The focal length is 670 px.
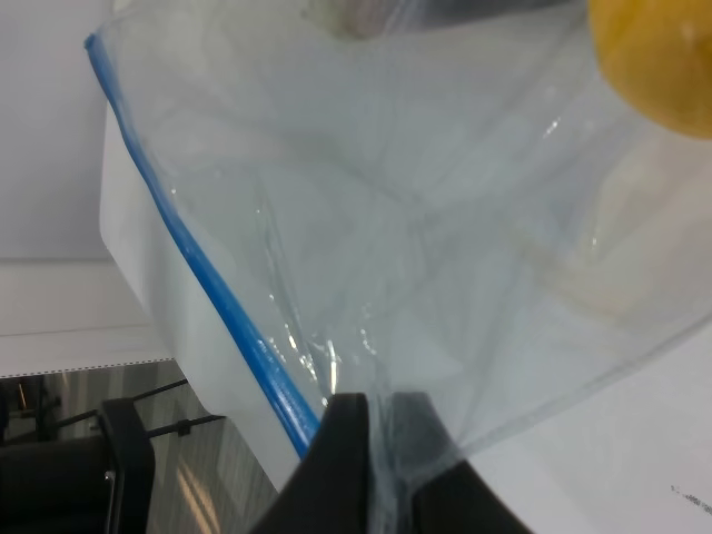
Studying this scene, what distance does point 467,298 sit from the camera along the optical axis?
12.34 inches

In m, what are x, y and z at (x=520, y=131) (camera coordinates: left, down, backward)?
(-0.073, -0.061, -0.297)

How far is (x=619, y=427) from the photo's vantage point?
11.5cm

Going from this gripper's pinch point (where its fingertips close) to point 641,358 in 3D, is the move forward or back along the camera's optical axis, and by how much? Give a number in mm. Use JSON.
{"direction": "forward", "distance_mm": 129}

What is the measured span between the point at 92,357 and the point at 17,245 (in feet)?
0.643

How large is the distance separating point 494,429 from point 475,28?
0.181 metres

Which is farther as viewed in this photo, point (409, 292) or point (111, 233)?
point (111, 233)

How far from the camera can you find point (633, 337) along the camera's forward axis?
253mm

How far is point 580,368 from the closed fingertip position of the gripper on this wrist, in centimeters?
17.1

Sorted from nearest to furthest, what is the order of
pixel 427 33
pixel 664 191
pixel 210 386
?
pixel 664 191, pixel 427 33, pixel 210 386

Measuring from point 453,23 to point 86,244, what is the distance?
2.315 feet

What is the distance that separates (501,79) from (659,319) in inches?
4.98

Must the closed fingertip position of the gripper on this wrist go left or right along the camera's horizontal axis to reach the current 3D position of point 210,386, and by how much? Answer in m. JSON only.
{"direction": "left", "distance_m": 0.127}

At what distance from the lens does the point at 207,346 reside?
0.573 meters

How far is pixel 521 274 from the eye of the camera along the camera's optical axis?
11.57 inches

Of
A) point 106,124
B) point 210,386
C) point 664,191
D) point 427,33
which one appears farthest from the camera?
point 106,124

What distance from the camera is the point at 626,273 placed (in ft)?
0.841

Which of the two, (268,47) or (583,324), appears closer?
(583,324)

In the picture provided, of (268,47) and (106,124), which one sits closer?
(268,47)

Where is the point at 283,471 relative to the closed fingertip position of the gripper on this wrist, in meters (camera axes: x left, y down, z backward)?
(0.053, 0.106, -0.341)

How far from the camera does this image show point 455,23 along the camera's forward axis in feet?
1.053

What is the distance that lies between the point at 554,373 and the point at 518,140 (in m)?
0.102

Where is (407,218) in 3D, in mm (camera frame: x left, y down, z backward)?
(-28, -27, -348)

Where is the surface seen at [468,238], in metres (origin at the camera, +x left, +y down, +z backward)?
(-0.054, -0.015, -0.317)

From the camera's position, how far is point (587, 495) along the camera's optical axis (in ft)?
0.831

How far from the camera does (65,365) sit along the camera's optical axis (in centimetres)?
92.8

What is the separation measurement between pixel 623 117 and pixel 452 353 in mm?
125
